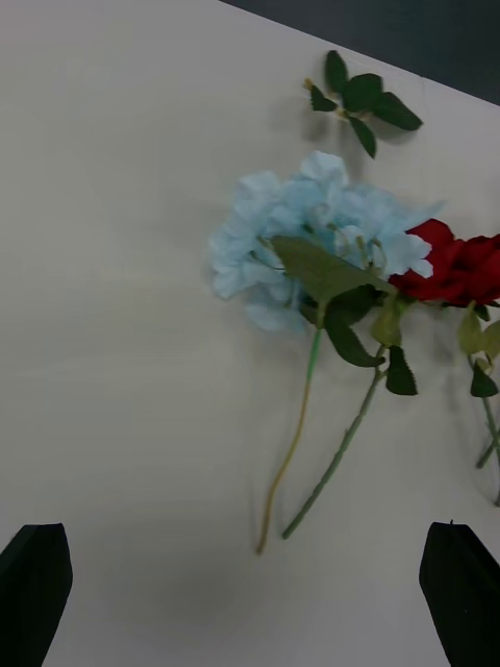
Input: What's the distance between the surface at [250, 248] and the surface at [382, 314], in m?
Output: Approx. 0.127 meters.
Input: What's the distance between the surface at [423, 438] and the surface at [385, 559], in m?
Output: Approx. 0.125 meters.
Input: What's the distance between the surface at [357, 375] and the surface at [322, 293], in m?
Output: Approx. 0.123 meters.
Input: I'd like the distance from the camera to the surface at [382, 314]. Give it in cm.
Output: Approx. 34.2 centimeters.
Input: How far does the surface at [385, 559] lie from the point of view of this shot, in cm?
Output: Approx. 40.1 centimeters.
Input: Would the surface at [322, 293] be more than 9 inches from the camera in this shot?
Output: Yep.
